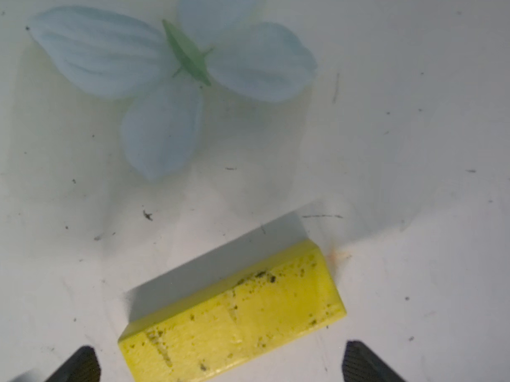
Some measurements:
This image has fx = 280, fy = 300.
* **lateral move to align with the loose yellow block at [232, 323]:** right by 0.7 centimetres
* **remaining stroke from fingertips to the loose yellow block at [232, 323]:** 2.0 centimetres
